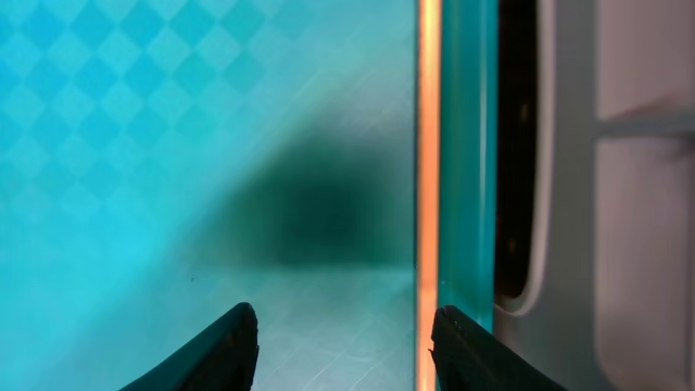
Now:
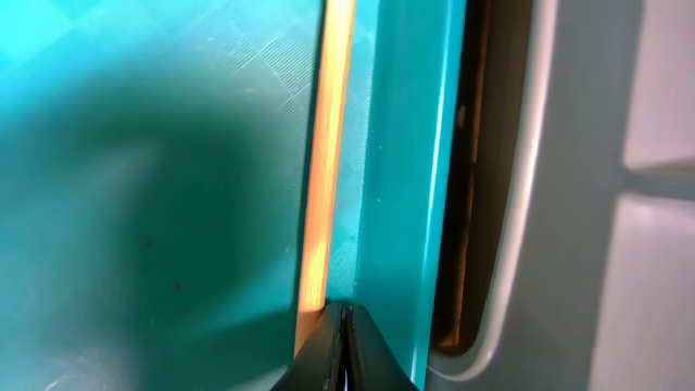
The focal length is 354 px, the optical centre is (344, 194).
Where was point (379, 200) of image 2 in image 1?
[448, 188]
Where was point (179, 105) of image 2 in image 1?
[307, 140]
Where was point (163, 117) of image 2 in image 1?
[299, 149]
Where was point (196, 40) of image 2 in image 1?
[313, 99]
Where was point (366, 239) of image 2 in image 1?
[442, 219]
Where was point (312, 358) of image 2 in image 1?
on the gripper
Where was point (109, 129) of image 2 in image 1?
[270, 161]
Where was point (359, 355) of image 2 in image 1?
on the gripper
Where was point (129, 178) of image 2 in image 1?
[283, 188]
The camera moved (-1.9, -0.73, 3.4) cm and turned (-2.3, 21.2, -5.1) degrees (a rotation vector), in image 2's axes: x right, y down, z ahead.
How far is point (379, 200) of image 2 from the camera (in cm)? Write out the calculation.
Same point in image 1: (448, 188)
Lens distortion: small
Corrected for the turn = (448, 188) rotated by (2.3, -21.2, 5.1) degrees = (315, 177)
Parallax in x = 315 - 379 = -64 px
Pixels from centre = 315 - 344 = -29 px
Depth = (focal length * move right - pixels from centre * move ahead) / parallax = (354 * (-1.9) - (-29) * 3.4) / (-64) = (-672.6 - (-98.6)) / (-64) = -574 / (-64) = 9.0 cm
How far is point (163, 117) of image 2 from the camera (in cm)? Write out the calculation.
Same point in image 1: (299, 149)
Lens distortion: small
Corrected for the turn = (299, 149) rotated by (2.3, -21.2, 5.1) degrees = (157, 117)
Parallax in x = 157 - 163 = -6 px, too small to triangulate
Depth by eye ~ 7.8 cm
